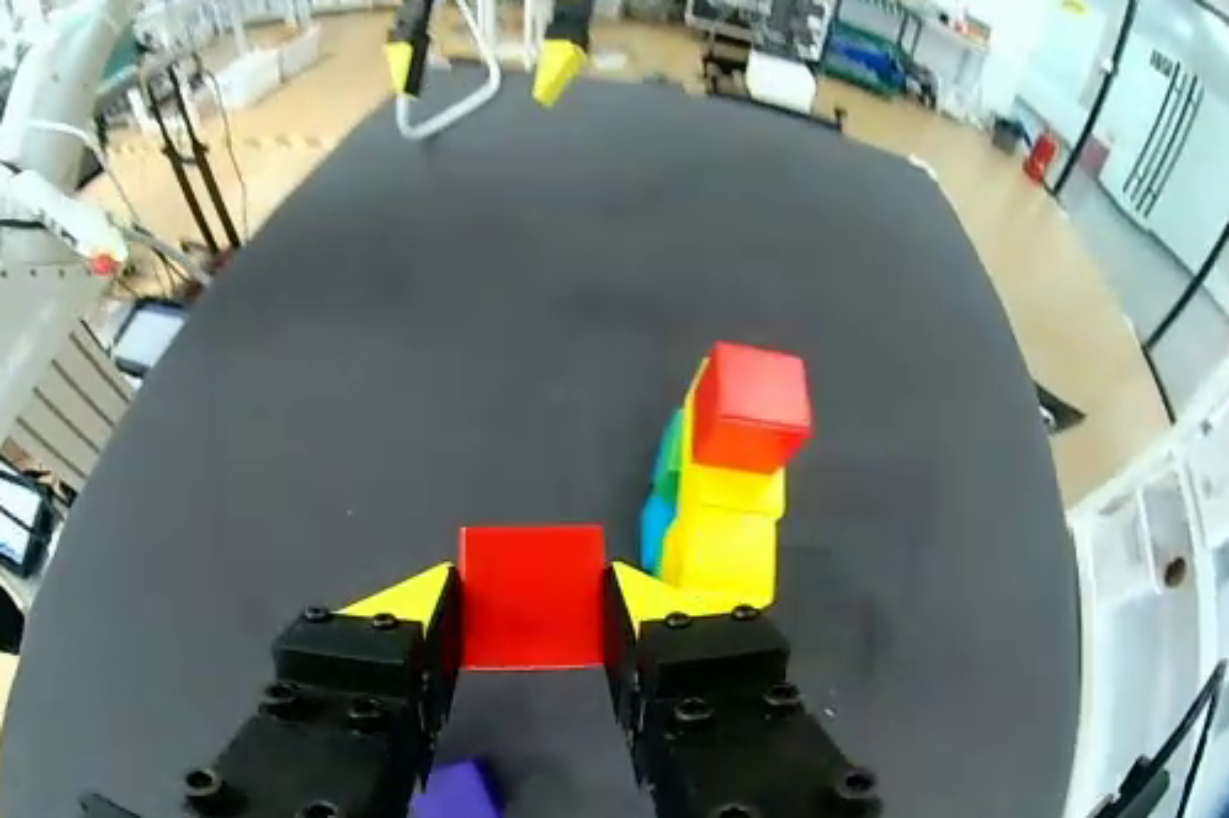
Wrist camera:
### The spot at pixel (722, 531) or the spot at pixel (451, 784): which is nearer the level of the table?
spot at pixel (451, 784)

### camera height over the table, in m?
0.233

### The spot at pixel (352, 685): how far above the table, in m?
0.153

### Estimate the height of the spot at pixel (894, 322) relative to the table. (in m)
0.000

